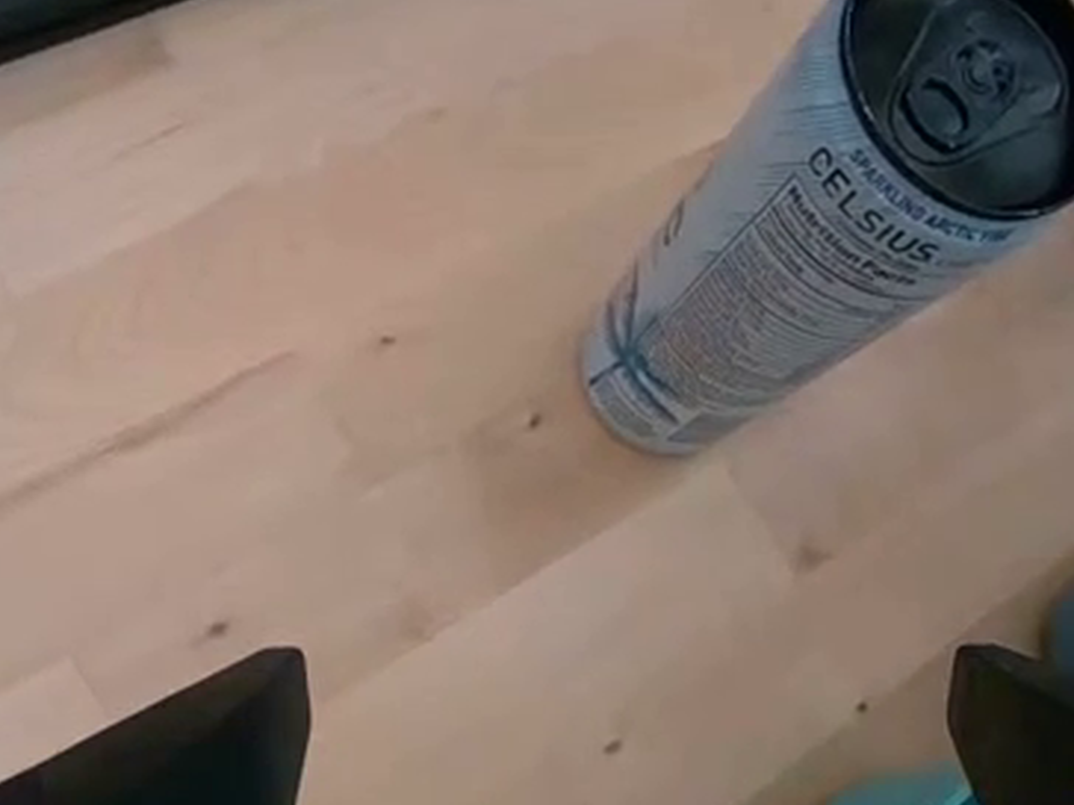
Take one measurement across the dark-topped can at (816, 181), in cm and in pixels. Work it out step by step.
Actual span ≈ 5.2 cm
Opposite edges: (760, 96), (906, 317)
Apparent span = √((906 - 760)² + (317 - 96)²) = 265 px
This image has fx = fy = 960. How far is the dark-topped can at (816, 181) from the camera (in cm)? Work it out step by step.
Depth = focal length × actual span / apparent span = 960 × 5.2 / 265 = 18.8 cm
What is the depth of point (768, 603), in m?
0.306
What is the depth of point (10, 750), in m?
0.247
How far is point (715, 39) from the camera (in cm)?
33.9
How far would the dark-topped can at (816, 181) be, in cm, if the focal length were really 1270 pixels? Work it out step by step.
Depth = focal length × actual span / apparent span = 1270 × 5.2 / 265 = 24.9 cm
